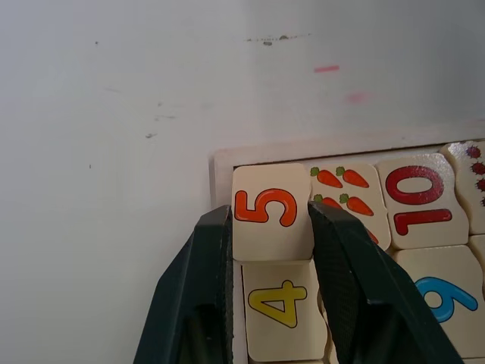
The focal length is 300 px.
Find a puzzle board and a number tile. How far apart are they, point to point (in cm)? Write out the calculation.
Puzzle board: pixel (396, 178), depth ≈ 11.6 cm
Number tile: pixel (285, 324), depth ≈ 10.6 cm
Difference in the image plane ≈ 6.9 cm
Depth difference = 11.6 - 10.6 = 1.0 cm
Straight-line distance = √(difference in the image plane² + depth difference²) = √(6.9² + 1.0²) = 7.0 cm
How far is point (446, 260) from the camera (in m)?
0.105
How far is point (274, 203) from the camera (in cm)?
10.0
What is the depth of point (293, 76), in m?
0.138
